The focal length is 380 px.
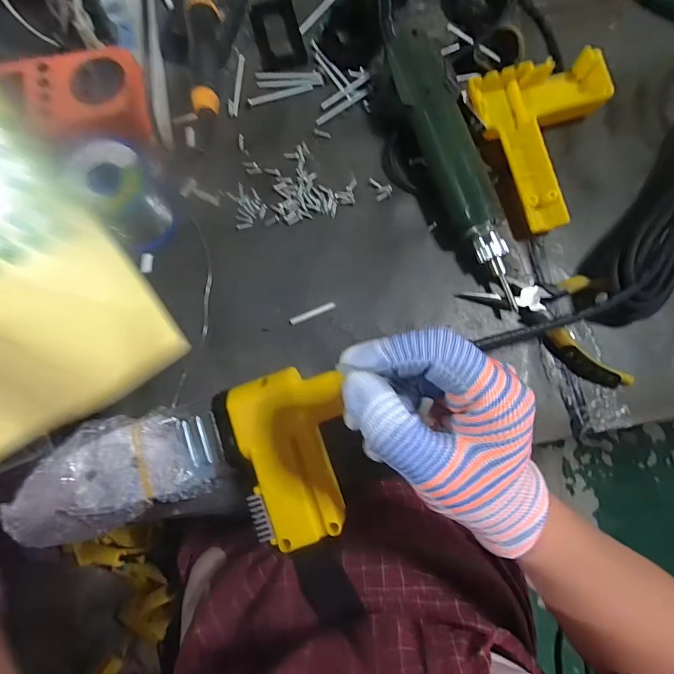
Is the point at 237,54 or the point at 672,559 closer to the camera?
the point at 237,54

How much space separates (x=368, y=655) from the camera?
22.1cm

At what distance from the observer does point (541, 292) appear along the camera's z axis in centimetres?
32.0

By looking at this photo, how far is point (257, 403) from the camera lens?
10.45 inches

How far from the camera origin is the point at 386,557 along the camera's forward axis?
312 millimetres

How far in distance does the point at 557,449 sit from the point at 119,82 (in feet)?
3.931

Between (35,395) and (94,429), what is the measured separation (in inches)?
4.26

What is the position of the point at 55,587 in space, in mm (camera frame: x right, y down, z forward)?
(-734, 655, 996)

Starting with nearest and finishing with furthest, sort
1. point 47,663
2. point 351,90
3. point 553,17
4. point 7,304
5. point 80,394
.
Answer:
1. point 7,304
2. point 80,394
3. point 351,90
4. point 553,17
5. point 47,663

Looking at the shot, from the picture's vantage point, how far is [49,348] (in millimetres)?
195

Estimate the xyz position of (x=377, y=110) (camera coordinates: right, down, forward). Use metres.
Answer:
(0.038, -0.214, 0.357)

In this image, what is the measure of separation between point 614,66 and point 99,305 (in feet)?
1.680

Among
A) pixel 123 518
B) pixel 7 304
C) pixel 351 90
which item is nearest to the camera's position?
pixel 7 304

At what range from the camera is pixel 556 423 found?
1.025ft

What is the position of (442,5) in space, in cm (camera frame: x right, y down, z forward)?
(10.8, -33.9, 38.6)

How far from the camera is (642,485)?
1.031 metres

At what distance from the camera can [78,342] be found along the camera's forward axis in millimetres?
203

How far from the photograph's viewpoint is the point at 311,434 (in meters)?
0.261

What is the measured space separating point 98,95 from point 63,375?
22.5cm

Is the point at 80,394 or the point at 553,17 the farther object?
the point at 553,17

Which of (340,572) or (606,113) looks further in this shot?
(606,113)

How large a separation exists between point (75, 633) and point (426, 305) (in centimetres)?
127.9

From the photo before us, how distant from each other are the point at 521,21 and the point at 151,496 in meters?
0.560
